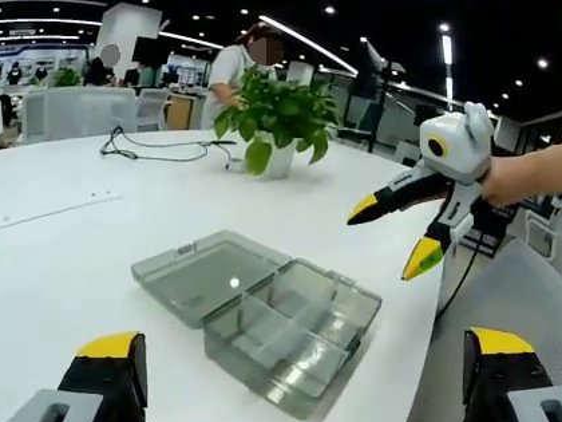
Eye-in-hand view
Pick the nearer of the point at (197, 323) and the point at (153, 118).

The point at (197, 323)

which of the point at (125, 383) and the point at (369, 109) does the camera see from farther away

The point at (369, 109)

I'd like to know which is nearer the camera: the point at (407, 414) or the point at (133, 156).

The point at (407, 414)

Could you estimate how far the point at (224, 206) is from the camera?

About 21.5 inches

